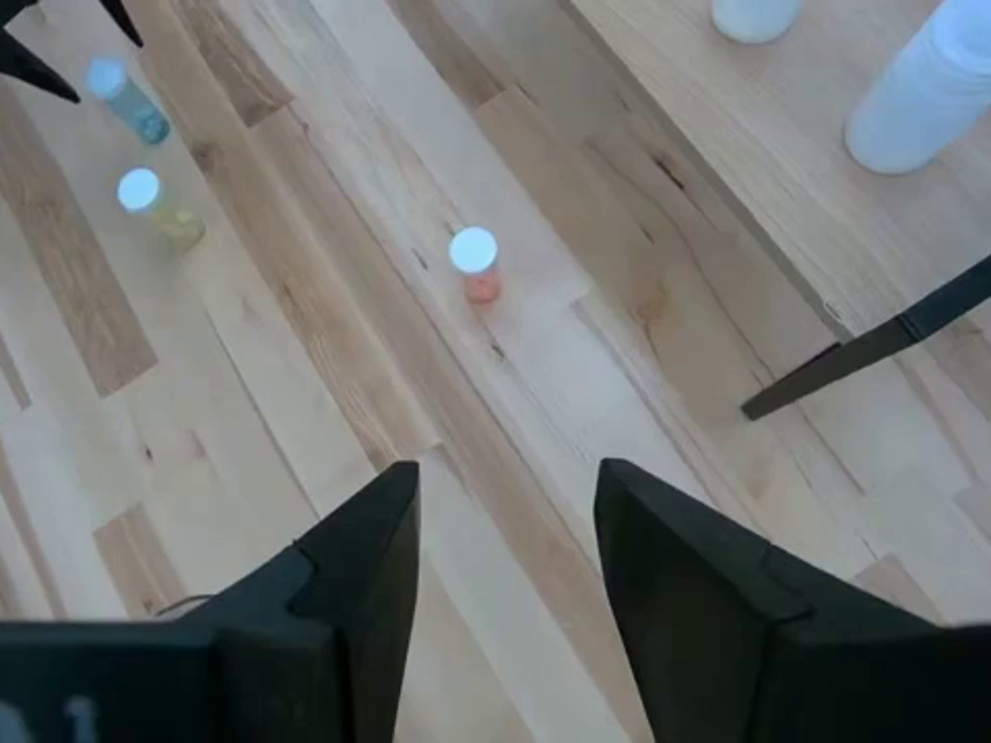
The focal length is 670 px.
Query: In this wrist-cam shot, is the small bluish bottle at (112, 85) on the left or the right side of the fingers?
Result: Left
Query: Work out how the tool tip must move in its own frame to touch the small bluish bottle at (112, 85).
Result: Left by 8.7 in / up by 3.1 in / forward by 14.3 in
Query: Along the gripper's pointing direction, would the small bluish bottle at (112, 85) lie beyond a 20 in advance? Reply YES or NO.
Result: NO
